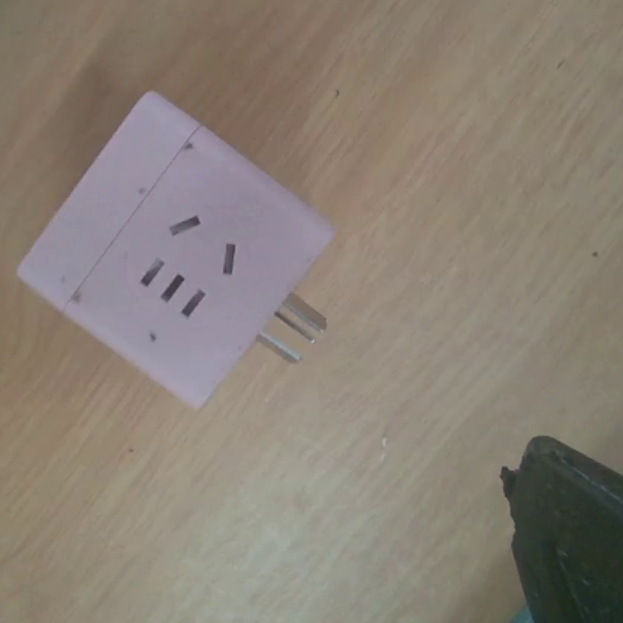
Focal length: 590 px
Query: Determine if the pink plug adapter at x=175, y=247 is positioned left of the end effector. (yes/no)
Result: yes
Query: The pink plug adapter at x=175, y=247: how far above or below the gripper axis, as the wrist camera sees it?
Result: The pink plug adapter at x=175, y=247 is 1.1 cm up.
Query: How far ahead of the fingertips, along the gripper's axis, is the pink plug adapter at x=175, y=247?
Result: I'd say 6.1 cm.
